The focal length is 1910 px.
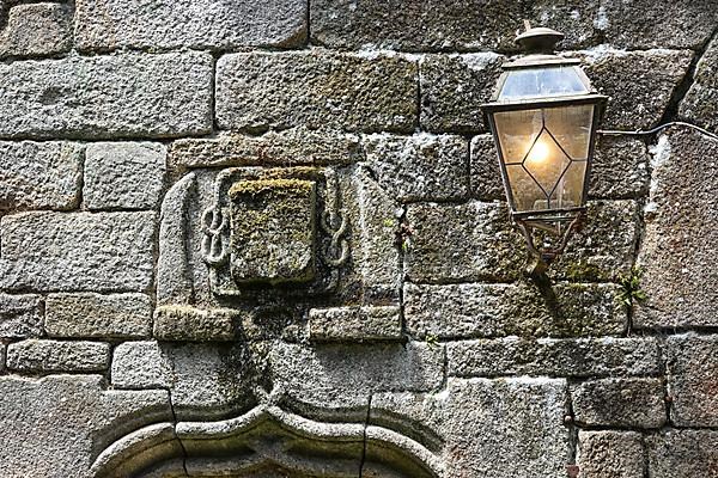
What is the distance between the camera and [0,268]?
7172 millimetres

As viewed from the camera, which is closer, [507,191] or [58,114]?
[507,191]

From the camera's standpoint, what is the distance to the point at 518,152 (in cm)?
597

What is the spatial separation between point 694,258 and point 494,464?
1.02 m

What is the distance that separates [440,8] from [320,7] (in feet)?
1.53

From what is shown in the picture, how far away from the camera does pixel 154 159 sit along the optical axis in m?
7.18

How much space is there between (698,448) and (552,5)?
69.3 inches

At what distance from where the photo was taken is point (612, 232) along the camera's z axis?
6.86m

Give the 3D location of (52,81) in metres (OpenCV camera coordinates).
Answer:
(-1.19, -0.61, 7.39)

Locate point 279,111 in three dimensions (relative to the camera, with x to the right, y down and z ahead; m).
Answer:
(-0.30, -0.48, 7.15)

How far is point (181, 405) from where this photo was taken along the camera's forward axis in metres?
6.86

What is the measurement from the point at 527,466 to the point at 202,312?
1287mm

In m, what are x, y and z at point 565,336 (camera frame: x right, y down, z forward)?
(0.73, 0.34, 6.74)

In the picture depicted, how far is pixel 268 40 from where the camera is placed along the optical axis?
7266mm

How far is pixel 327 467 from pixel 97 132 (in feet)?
5.20

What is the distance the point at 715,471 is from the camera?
21.4 feet

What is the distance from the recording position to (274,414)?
6.77 meters

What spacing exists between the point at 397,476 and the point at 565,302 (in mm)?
864

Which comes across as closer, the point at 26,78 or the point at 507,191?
the point at 507,191

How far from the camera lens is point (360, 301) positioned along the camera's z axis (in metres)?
6.88
